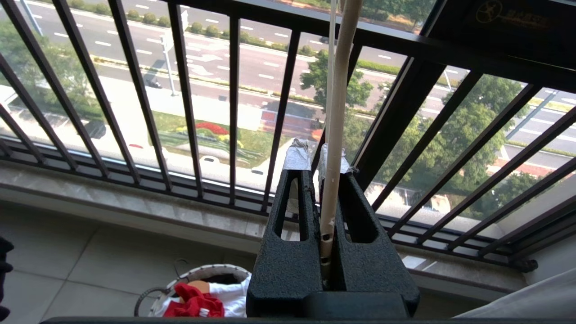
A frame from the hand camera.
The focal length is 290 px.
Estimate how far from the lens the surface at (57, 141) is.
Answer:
1005 mm.
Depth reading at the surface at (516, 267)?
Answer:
1149 mm.
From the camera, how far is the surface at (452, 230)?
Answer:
1148 mm.
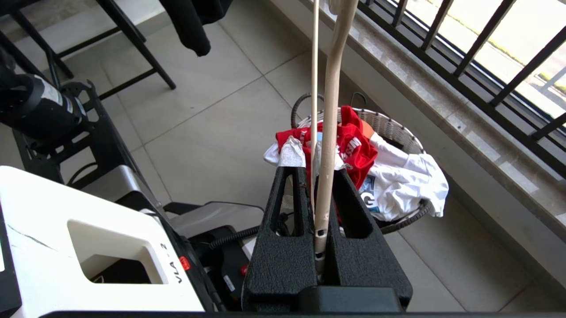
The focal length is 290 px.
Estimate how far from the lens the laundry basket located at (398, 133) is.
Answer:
760 mm.
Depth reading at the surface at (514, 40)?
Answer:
666 mm.
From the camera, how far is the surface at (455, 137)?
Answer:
806 mm.
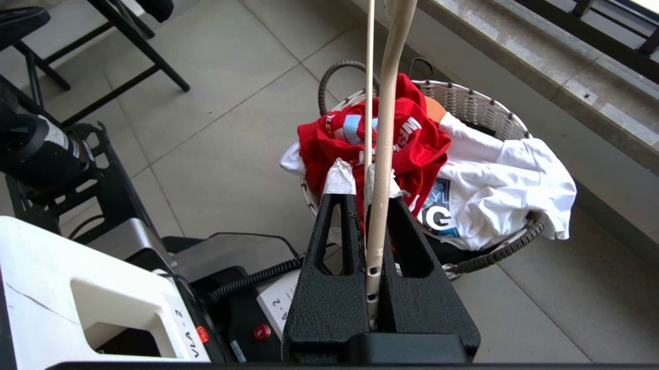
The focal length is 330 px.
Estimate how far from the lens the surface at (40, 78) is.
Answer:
1326 mm.
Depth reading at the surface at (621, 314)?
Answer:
670 mm.
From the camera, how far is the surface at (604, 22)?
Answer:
565 mm.
